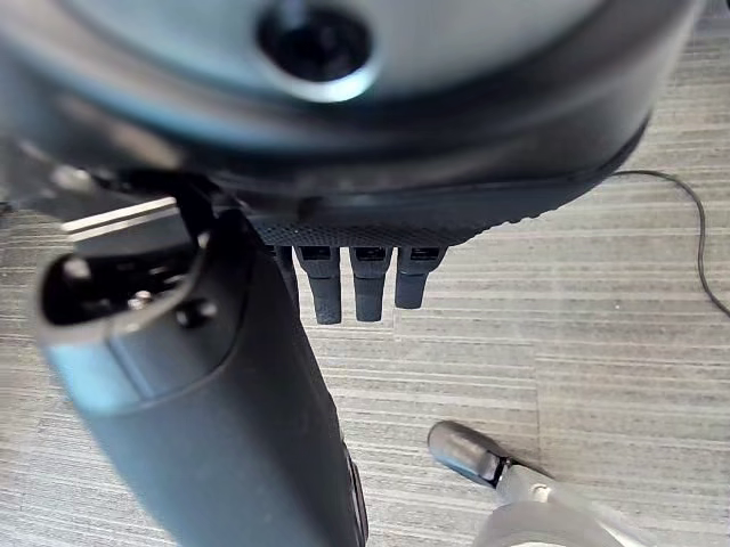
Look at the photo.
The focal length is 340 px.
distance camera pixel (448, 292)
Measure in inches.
26.3 inches
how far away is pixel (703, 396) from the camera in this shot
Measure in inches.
21.3 inches
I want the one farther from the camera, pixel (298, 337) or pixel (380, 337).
Pixel (380, 337)
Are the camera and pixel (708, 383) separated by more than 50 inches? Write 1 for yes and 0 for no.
0
